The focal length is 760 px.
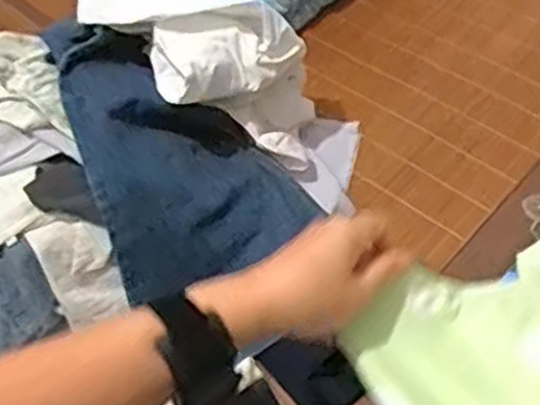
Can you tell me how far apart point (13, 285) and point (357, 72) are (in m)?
0.67

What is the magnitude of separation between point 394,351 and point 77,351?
7.50 inches

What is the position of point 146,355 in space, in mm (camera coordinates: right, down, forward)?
(-62, 79, 418)

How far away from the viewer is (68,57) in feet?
3.45

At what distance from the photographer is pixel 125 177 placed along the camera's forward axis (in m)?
1.01

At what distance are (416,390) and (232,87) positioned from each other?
652mm

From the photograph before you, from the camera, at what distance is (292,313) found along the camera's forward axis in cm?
45.2

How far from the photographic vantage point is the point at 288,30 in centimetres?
105.6

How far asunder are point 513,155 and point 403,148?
0.587 ft

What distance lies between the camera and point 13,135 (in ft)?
3.30

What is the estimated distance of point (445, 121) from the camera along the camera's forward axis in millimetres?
1226

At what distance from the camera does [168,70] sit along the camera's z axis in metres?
1.07

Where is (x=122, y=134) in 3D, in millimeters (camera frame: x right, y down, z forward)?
(-182, -88, 1009)

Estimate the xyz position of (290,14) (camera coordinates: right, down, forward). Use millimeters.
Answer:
(40, -348, 1400)

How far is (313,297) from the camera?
45.8 cm

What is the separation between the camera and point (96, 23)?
1.08m

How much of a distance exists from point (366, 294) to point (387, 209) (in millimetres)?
677
